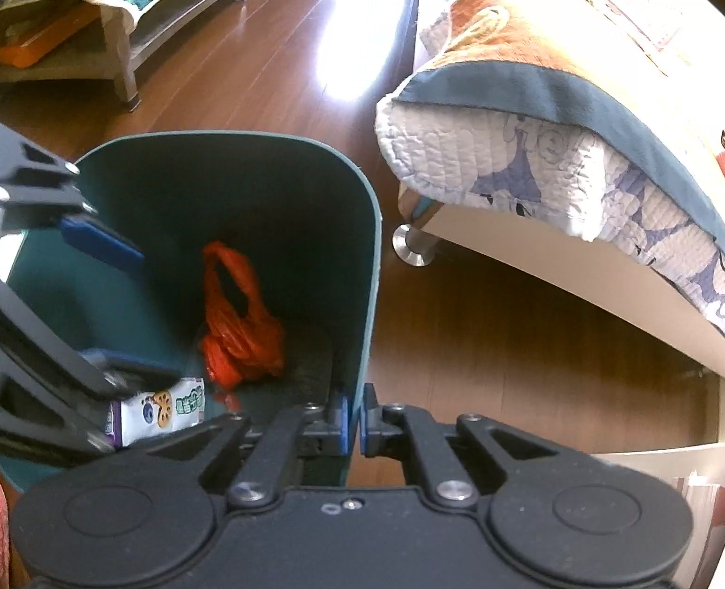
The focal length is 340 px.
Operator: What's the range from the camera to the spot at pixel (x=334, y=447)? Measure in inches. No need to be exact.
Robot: Roughly 4 in.
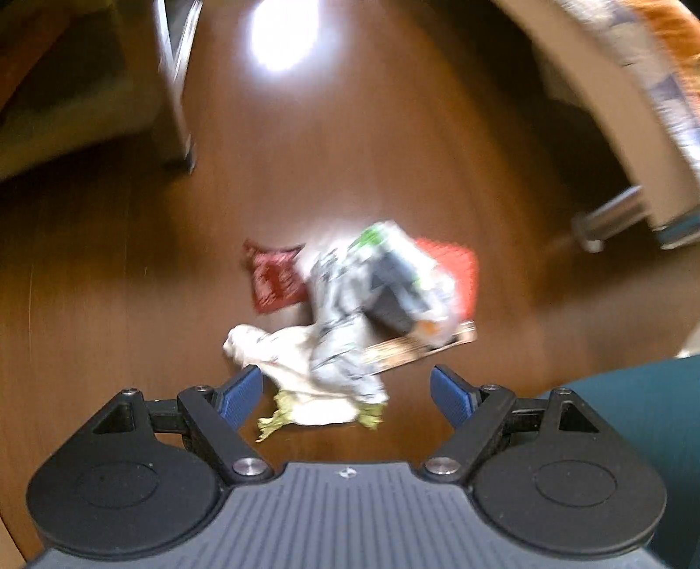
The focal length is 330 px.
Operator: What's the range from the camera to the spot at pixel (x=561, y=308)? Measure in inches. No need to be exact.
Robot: Roughly 15 in.
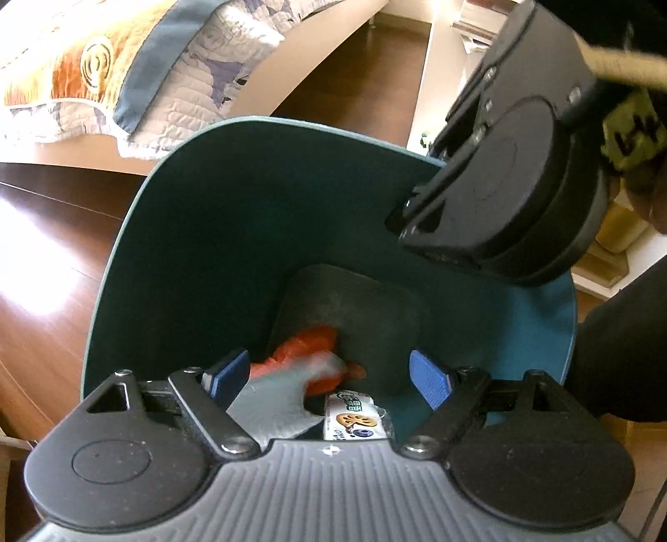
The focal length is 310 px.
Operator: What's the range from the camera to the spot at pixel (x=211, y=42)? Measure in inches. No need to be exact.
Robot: Roughly 9 in.
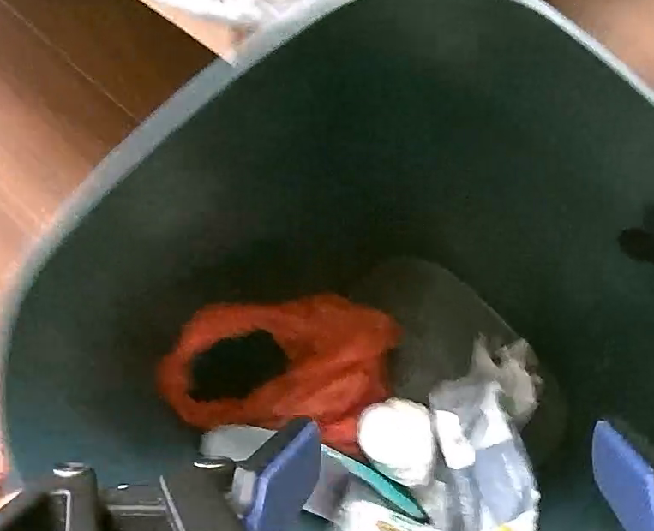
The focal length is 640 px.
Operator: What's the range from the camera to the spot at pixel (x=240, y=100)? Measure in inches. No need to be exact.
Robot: Roughly 7 in.
